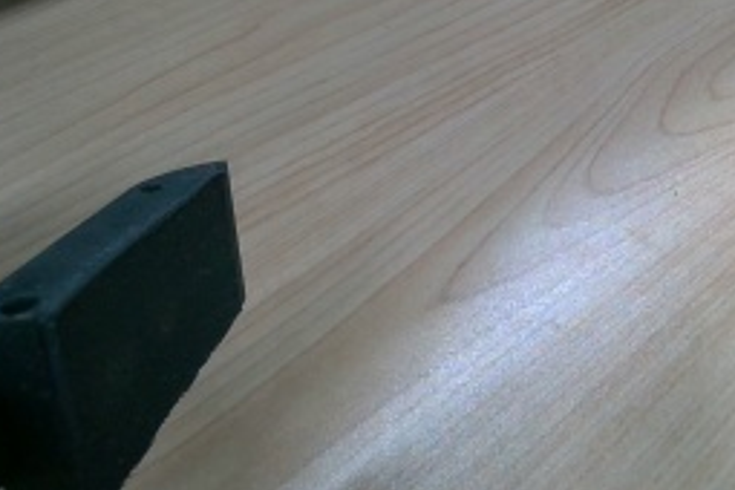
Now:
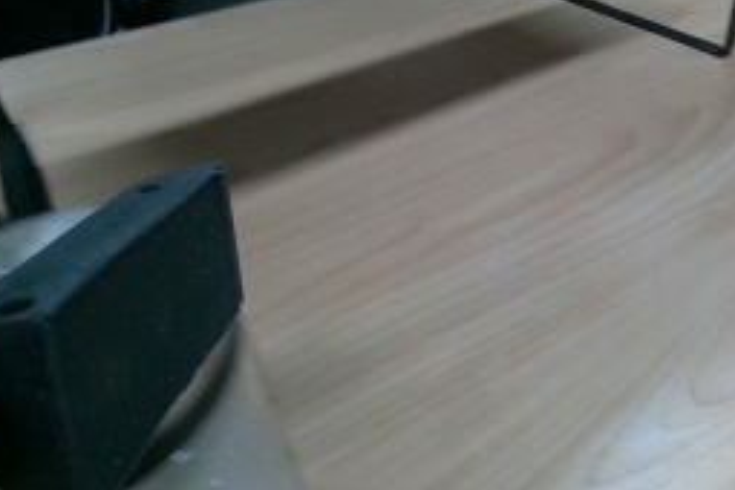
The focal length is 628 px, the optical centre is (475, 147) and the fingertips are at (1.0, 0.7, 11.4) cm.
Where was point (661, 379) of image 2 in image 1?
[550, 169]
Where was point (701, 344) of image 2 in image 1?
[605, 125]
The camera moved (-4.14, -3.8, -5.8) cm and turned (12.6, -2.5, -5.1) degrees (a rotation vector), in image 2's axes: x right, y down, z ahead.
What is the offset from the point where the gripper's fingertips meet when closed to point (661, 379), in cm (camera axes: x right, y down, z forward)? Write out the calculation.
In image 1: (550, 169)
Lens distortion: small
Corrected for the turn = (550, 169) rotated by (-12.6, 2.5, 5.1) degrees = (572, 319)
Shift in x = 572 - 661 = -89 px
Pixels from centre = 572 - 475 = 97 px
Depth = (focal length · move right - pixels from centre · move ahead) / shift = (628 · (-4.14) - 97 · (-5.8)) / (-89) = (-2599.92 - (-562.6)) / (-89) = -2037.32 / (-89) = 22.9 cm
Right of the camera = (x - centre x) · depth / focal length = (661 - 475) · 22.9 / 628 = 6.8 cm
Down from the camera = (y - centre y) · depth / focal length = (379 - 147) · 22.9 / 628 = 8.5 cm
From the fingertips = (right, down, depth) - fingertips = (6.8, 8.5, 22.9) - (1.0, 0.7, 11.4) = (5.8, 7.8, 11.5) cm
Would the fingertips close on that exact spot? no
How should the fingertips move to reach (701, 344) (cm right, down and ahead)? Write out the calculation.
In image 1: (605, 125)
Lens distortion: small
Corrected for the turn = (605, 125) rotated by (-12.6, 2.5, 5.1) degrees = (632, 278)
Shift in x = 632 - 701 = -69 px
Pixels from centre = 632 - 475 = 157 px
Depth = (focal length · move right - pixels from centre · move ahead) / shift = (628 · (-4.14) - 157 · (-5.8)) / (-69) = (-2599.92 - (-910.6)) / (-69) = -1689.32 / (-69) = 24.5 cm
Right of the camera = (x - centre x) · depth / focal length = (701 - 475) · 24.5 / 628 = 8.8 cm
Down from the camera = (y - centre y) · depth / focal length = (344 - 147) · 24.5 / 628 = 7.7 cm
From the fingertips = (right, down, depth) - fingertips = (8.8, 7.7, 24.5) - (1.0, 0.7, 11.4) = (7.8, 7.0, 13.1) cm
Would the fingertips close on that exact spot? no
